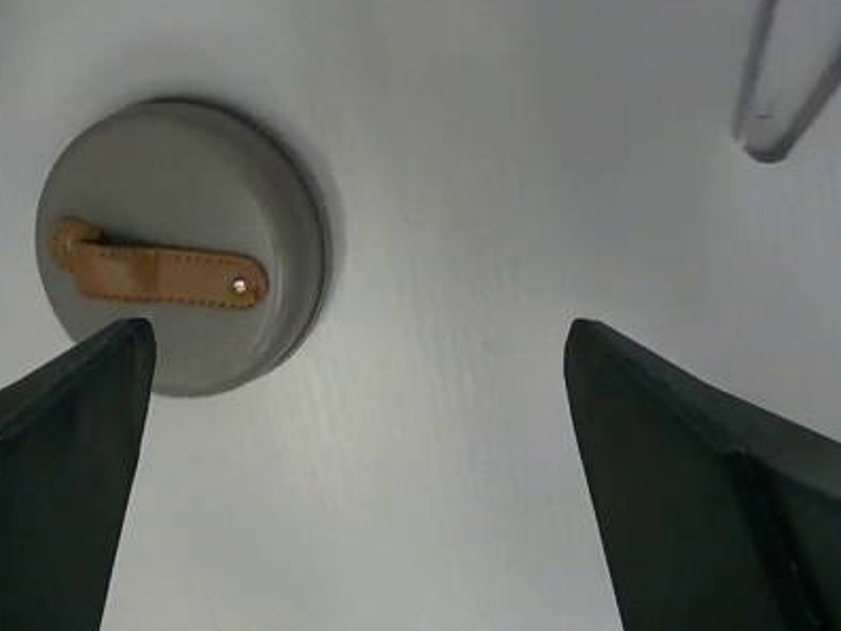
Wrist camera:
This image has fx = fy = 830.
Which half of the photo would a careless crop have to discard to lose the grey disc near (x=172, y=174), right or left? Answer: Left.
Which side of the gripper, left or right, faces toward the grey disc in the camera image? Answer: Left.
